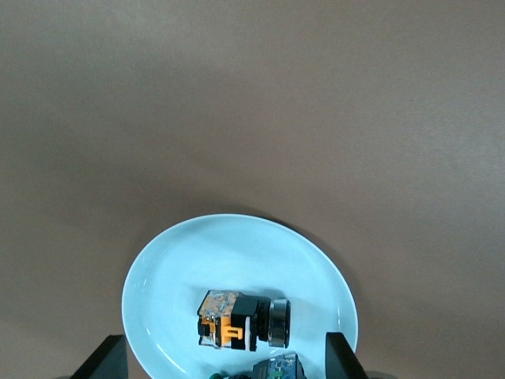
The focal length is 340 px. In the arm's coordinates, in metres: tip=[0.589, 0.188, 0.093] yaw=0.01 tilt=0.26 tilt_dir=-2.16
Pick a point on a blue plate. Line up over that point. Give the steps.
Blue plate: at (248, 254)
Where the gripper would land: (255, 255)
Gap right in the image ≈ -0.006 m
Gap up in the image ≈ 0.001 m
Image right, in the arm's axes = (cos(yaw), sin(yaw)) = (cos(0.01), sin(0.01)) = (1.000, 0.010)
Image up, in the arm's axes = (-sin(yaw), cos(yaw)) = (-0.010, 1.000)
Move = gap right · image right + gap up · image up = -0.006 · (1.000, 0.010) + 0.001 · (-0.010, 1.000) = (-0.006, 0.001) m
Target = tip + move = (0.589, 0.188) + (-0.006, 0.001) = (0.583, 0.189) m
Length of the move = √((-0.006)² + 0.001²) = 0.006 m
Lined up to begin with (within 0.02 m)? 0.006 < 0.02, so yes
